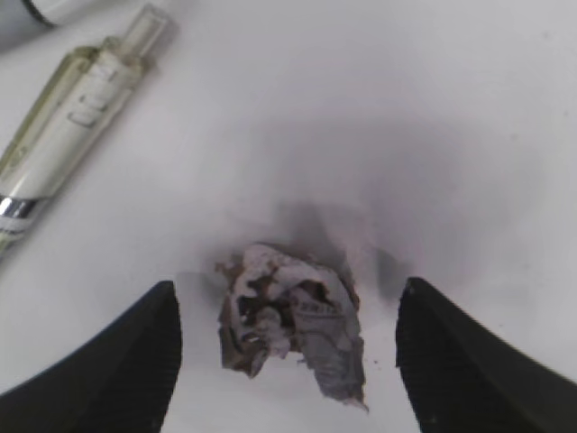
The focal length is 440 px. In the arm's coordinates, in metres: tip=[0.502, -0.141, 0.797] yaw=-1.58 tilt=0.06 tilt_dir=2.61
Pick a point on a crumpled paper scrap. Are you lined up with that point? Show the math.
Crumpled paper scrap: at (288, 328)
Spot straight below the gripper: (286, 292)
Gap right in the image ~ 0.001 m
Gap up in the image ~ 0.000 m
Image right, in the arm's axes = (cos(yaw), sin(yaw)) = (cos(-1.58), sin(-1.58)) = (-0.009, -1.000)
Image up, in the arm's axes = (-sin(yaw), cos(yaw)) = (1.000, -0.009)
Move = gap right * image right + gap up * image up = 0.001 * (-0.009, -1.000) + 0.000 * (1.000, -0.009) = (0.000, -0.001) m
Goal = tip + move = (0.502, -0.141) + (0.000, -0.001) = (0.502, -0.142) m
Length of the move = sqrt(0.000**2 + (-0.001)**2) = 0.001 m
Lined up (within 0.02 m)? 0.001 < 0.02, so yes
